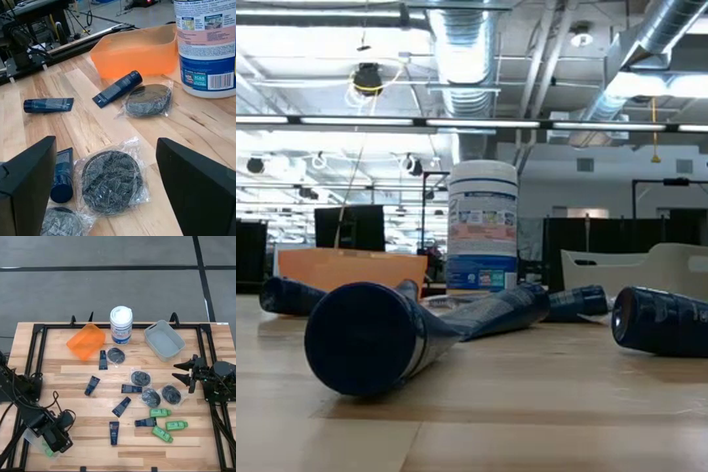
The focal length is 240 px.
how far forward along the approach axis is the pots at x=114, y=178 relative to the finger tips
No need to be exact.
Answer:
145 mm
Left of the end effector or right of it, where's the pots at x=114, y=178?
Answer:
Right
